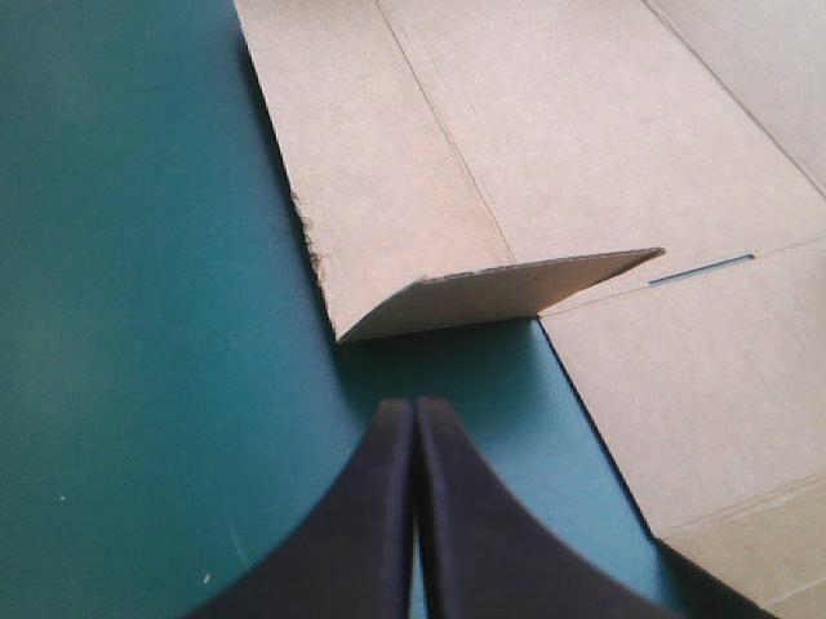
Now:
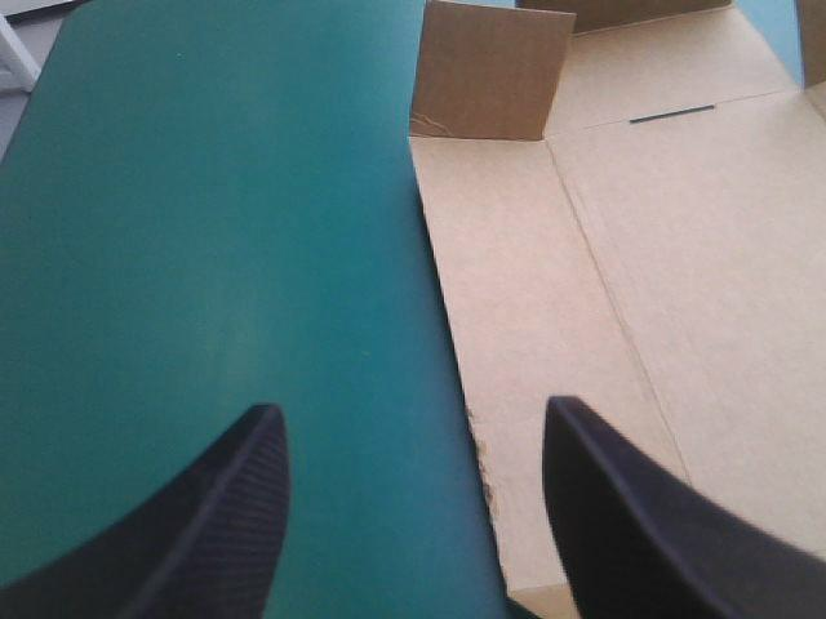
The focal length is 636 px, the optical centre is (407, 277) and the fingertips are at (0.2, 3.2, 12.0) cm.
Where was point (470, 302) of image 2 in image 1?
[294, 103]
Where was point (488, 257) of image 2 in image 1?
[312, 69]
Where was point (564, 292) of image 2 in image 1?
[390, 104]
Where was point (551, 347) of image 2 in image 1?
[377, 145]
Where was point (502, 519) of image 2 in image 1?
[330, 280]
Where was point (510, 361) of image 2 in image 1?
[336, 154]
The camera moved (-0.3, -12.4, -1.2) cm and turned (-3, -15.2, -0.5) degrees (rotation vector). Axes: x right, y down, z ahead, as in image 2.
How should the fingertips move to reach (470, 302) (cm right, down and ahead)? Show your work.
Match in image 1: (294, 103)
Lens distortion: small
Corrected for the turn = (294, 103) rotated by (3, 15.2, 0.5) degrees = (465, 68)
Parallax in y = 68 - 302 = -234 px
Pixels from centre = 68 - 277 = -209 px
Depth = (focal length × move down - pixels from centre × move ahead) / parallax = (636 × (-12.4) - (-209) × (-1.2)) / (-234) = (-7886.4 - 250.8) / (-234) = -8137.2 / (-234) = 34.8 cm
Right of the camera = (x - centre x) × depth / focal length = (470 - 407) × 34.8 / 636 = 3.4 cm
Down from the camera = (y - centre y) × depth / focal length = (302 - 277) × 34.8 / 636 = 1.4 cm
Offset = (right, down, depth) - fingertips = (3.4, 1.4, 34.8) - (0.2, 3.2, 12.0) = (3.2, -1.8, 22.8) cm
Would the fingertips close on that exact spot? no
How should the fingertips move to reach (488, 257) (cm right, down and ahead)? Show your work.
Match in image 1: (312, 69)
Lens distortion: small
Corrected for the turn = (312, 69) rotated by (3, 15.2, 0.5) degrees = (484, 32)
Parallax in y = 32 - 257 = -225 px
Pixels from centre = 32 - 277 = -245 px
Depth = (focal length × move down - pixels from centre × move ahead) / parallax = (636 × (-12.4) - (-245) × (-1.2)) / (-225) = (-7886.4 - 294) / (-225) = -8180.4 / (-225) = 36.4 cm
Right of the camera = (x - centre x) × depth / focal length = (488 - 407) × 36.4 / 636 = 4.6 cm
Down from the camera = (y - centre y) × depth / focal length = (257 - 277) × 36.4 / 636 = -1.1 cm
Offset = (right, down, depth) - fingertips = (4.6, -1.1, 36.4) - (0.2, 3.2, 12.0) = (4.4, -4.3, 24.4) cm
Would the fingertips close on that exact spot? no
